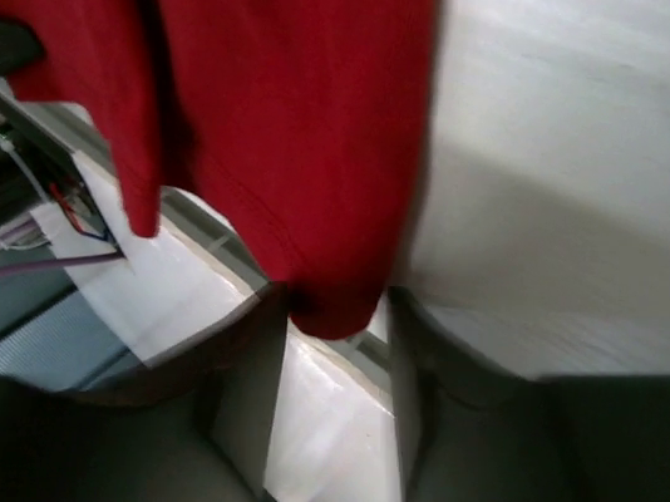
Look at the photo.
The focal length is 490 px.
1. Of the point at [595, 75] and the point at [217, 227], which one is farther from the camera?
The point at [217, 227] sits farther back.
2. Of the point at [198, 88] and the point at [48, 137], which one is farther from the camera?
The point at [48, 137] sits farther back.
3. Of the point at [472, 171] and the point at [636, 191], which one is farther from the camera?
The point at [472, 171] sits farther back.
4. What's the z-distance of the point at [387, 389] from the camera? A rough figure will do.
About 8 inches.
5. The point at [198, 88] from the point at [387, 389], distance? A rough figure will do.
That's roughly 5 inches.
